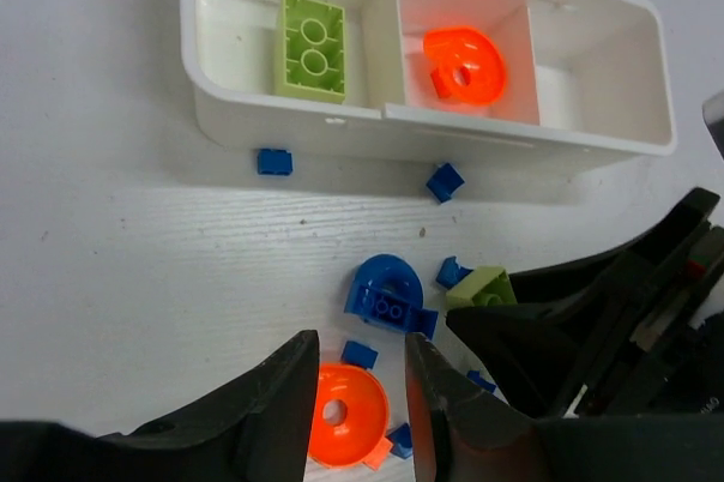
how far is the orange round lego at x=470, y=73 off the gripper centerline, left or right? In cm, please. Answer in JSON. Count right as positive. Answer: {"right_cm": 5.5}
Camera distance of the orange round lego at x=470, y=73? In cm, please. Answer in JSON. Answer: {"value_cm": 27.0}
